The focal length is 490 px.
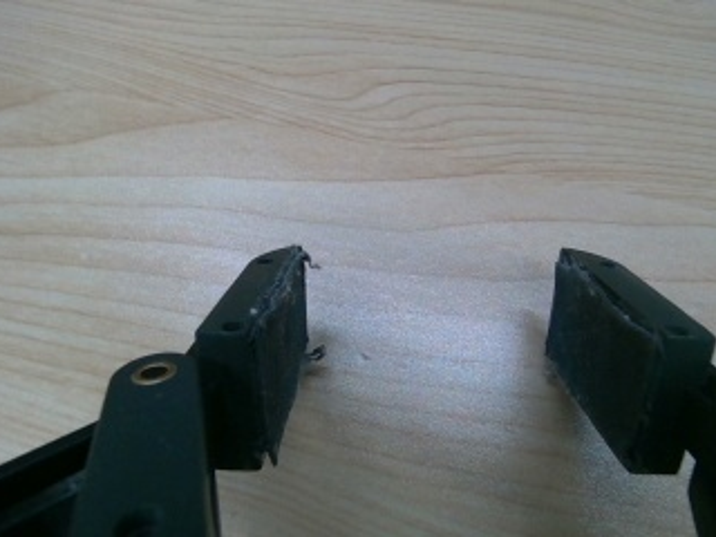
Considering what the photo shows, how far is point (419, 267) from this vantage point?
119 mm

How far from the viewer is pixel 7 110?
0.499 ft

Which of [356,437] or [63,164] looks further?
[63,164]

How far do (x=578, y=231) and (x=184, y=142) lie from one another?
0.112 metres

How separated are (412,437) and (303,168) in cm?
7.7

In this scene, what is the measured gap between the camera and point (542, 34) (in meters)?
0.159

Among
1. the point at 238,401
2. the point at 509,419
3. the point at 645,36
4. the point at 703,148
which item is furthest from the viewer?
the point at 645,36

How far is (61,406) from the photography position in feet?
0.352

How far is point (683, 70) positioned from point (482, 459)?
0.455 feet

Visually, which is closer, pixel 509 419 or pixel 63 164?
pixel 509 419

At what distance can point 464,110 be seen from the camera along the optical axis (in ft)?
0.472

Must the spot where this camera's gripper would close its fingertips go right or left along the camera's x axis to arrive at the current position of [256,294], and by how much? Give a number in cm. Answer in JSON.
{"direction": "left", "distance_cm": 3.2}

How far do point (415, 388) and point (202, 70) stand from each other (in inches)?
4.74

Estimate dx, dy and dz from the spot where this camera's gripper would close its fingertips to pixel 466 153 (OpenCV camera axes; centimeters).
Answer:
(1.5, -4.1, 2.4)

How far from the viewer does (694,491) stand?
65 mm

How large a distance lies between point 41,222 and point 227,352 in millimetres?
92

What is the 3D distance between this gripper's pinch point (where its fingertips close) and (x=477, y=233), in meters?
0.025

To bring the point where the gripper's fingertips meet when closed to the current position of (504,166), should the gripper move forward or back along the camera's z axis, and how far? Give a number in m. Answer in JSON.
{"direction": "forward", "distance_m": 0.021}

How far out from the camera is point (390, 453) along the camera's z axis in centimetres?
9.8

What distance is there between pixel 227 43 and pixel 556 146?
4.36 inches

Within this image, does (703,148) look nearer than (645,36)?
Yes

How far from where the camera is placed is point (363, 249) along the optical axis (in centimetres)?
12.2

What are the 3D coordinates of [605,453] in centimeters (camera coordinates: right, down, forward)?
(5.0, 3.8, 9.6)

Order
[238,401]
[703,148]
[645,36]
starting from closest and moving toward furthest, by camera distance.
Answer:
[238,401] → [703,148] → [645,36]

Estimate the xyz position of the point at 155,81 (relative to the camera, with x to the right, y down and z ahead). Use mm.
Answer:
(-63, -59, 155)

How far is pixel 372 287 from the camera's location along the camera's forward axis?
0.117 m

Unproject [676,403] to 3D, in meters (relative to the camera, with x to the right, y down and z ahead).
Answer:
(0.046, 0.019, 0.066)
